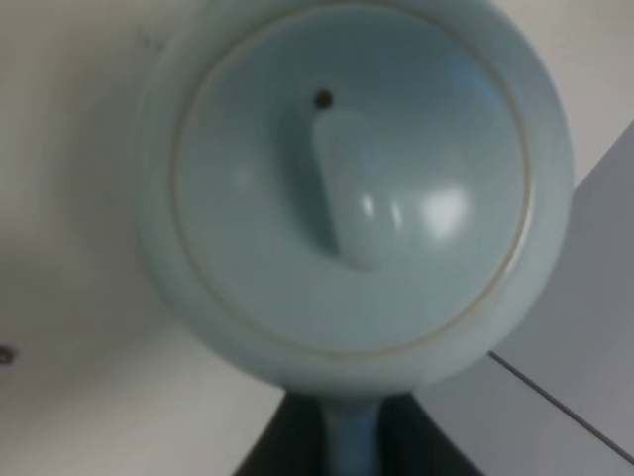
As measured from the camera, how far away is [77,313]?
0.589ft

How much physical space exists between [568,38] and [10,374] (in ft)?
0.813

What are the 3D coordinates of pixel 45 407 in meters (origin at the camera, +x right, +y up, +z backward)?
(-0.085, -0.052, -0.189)

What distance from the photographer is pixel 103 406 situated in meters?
0.203

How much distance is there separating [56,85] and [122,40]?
19mm

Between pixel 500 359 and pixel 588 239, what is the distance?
103 mm

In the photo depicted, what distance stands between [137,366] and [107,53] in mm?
104

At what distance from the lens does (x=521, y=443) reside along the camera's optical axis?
40.6cm

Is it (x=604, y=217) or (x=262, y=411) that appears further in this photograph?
(x=604, y=217)

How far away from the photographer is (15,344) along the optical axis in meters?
0.172

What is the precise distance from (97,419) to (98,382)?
17 millimetres

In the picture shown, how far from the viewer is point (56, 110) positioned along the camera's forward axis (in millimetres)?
148

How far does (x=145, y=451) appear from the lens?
225 mm

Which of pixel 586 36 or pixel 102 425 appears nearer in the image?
pixel 102 425

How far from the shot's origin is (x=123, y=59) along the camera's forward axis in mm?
152

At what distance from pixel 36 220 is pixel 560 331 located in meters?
0.347

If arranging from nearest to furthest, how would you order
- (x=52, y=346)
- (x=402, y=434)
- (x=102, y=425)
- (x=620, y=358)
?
1. (x=402, y=434)
2. (x=52, y=346)
3. (x=102, y=425)
4. (x=620, y=358)

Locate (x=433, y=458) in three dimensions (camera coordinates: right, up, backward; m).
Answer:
(0.016, -0.031, -0.086)

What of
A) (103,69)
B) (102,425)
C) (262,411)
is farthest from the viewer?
(262,411)

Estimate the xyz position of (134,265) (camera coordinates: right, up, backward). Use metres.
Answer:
(-0.056, -0.008, -0.183)

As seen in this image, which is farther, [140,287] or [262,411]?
[262,411]

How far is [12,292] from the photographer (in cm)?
16.4

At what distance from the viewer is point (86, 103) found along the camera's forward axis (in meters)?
0.152
